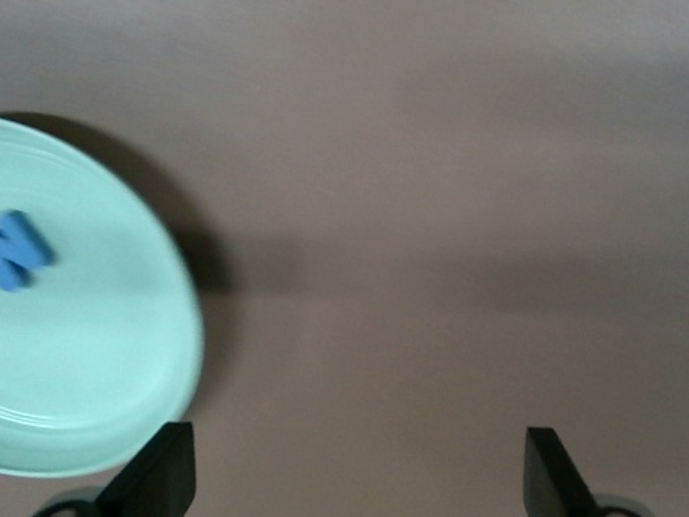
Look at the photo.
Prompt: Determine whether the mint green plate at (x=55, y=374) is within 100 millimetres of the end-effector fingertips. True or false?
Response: false

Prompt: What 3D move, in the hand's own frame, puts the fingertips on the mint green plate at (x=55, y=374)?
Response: left by 181 millimetres, down by 25 millimetres and forward by 146 millimetres

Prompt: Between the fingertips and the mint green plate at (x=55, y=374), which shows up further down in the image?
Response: the fingertips

